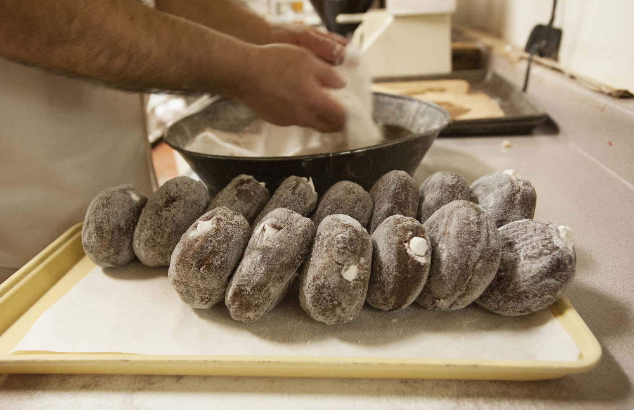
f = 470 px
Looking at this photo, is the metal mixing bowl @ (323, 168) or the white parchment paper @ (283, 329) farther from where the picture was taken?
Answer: The metal mixing bowl.
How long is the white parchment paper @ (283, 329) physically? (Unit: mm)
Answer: 533 millimeters.
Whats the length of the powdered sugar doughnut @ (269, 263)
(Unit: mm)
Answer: 121 millimeters.
